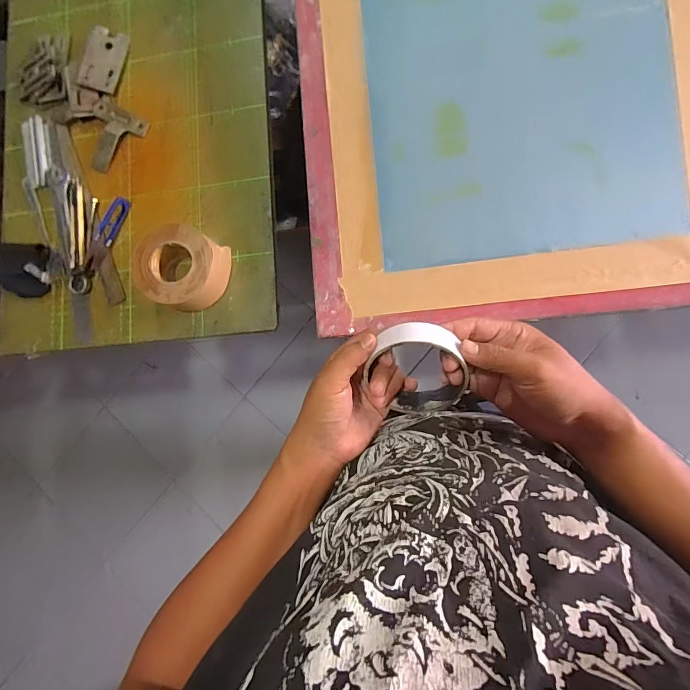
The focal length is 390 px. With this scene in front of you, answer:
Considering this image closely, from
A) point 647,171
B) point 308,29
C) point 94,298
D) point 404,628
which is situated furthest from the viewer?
point 94,298

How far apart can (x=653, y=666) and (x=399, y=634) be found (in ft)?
0.37

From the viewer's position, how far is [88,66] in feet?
1.78

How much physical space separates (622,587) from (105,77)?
2.544ft

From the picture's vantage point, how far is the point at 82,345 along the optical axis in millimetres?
530

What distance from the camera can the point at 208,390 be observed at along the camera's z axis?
1.48m

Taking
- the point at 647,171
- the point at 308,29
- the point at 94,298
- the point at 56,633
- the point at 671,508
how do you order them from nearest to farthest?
1. the point at 671,508
2. the point at 647,171
3. the point at 308,29
4. the point at 94,298
5. the point at 56,633

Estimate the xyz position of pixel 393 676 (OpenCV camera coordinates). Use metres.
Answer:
(0.021, 0.143, 0.169)

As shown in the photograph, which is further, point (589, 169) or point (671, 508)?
point (589, 169)

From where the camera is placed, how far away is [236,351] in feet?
4.70

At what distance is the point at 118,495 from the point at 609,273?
1.75 meters

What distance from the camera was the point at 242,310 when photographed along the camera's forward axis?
19.51 inches

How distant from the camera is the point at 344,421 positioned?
12.56 inches

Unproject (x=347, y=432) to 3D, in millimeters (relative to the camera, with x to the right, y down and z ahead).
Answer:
(2, 74, 333)

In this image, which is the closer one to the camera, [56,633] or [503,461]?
[503,461]

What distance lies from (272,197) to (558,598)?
0.49 m

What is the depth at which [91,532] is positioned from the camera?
1541mm

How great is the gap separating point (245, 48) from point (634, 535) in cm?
67.4

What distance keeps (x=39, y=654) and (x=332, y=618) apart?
6.343 feet

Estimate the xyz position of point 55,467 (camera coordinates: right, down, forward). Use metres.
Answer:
(-1.112, 0.471, 1.511)

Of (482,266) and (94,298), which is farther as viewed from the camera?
(94,298)

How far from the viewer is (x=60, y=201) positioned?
1.780ft

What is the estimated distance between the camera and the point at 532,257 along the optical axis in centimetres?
42.9
